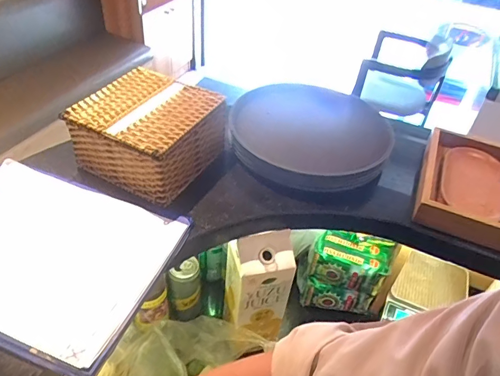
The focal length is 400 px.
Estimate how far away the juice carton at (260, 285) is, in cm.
66.4
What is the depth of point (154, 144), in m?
0.557
